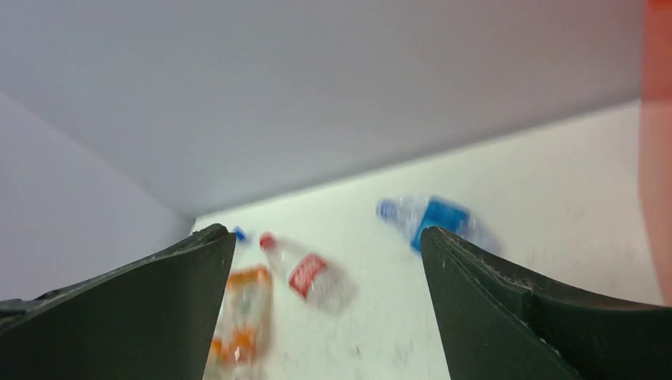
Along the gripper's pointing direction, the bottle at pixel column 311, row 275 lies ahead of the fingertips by 170 mm.
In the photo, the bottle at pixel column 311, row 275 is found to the left of the gripper.
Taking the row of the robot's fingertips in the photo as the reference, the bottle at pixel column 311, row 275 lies below it.
